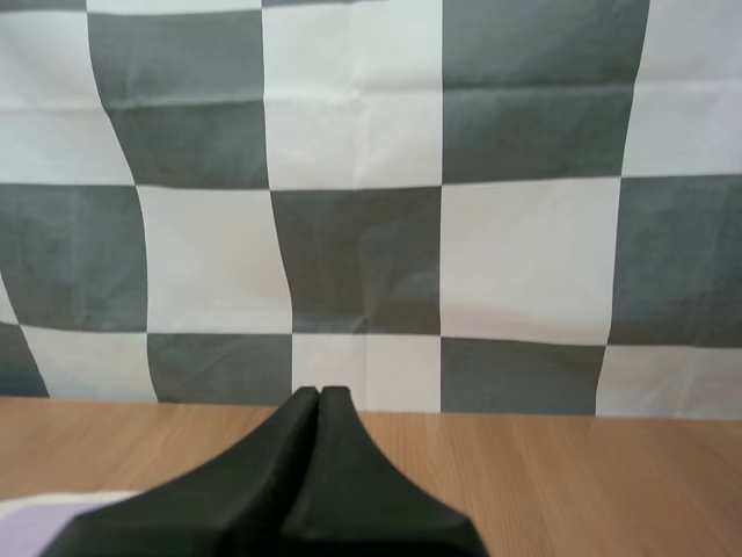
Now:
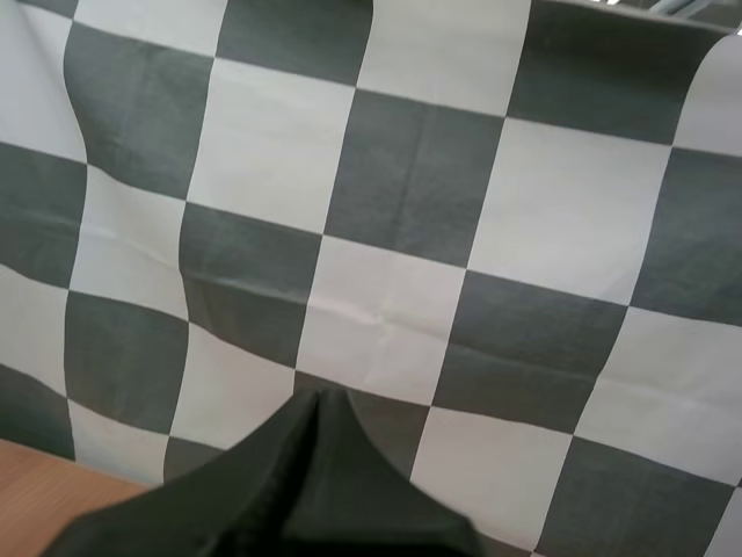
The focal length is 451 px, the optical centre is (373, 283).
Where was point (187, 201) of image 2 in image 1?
[88, 11]
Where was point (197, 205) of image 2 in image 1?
[102, 15]
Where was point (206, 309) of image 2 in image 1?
[149, 150]
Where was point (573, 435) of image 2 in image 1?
[621, 177]
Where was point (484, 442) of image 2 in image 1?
[516, 217]
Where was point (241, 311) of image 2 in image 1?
[189, 138]
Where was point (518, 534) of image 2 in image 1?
[583, 326]
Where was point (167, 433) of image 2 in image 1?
[144, 330]
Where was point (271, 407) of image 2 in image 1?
[255, 256]
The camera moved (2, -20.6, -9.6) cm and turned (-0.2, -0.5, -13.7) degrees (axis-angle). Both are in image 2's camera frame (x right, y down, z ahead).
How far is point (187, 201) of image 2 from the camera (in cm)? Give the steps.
Match in image 1: (88, 11)
Lens distortion: small
Corrected for the turn = (88, 11) rotated by (0.2, 0.5, 13.7) degrees = (165, -49)
Disparity in y = -49 − 201 = -250 px
Pixels from centre = -49 − 283 = -332 px
Depth = (focal length × move down − pixels from centre × move ahead) ÷ disparity = (451 × (-20.6) − (-332) × (-9.6)) ÷ (-250) = (-9290.6 − 3187.2) ÷ (-250) = -12477.8 ÷ (-250) = 49.9 cm
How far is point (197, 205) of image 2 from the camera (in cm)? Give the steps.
Match in image 1: (102, 15)
Lens distortion: small
Corrected for the turn = (102, 15) rotated by (0.2, 0.5, 13.7) degrees = (178, -42)
Disparity in y = -42 − 205 = -247 px
Pixels from centre = -42 − 283 = -325 px
Depth = (focal length × move down − pixels from centre × move ahead) ÷ disparity = (451 × (-20.6) − (-325) × (-9.6)) ÷ (-247) = (-9290.6 − 3120) ÷ (-247) = -12410.6 ÷ (-247) = 50.2 cm
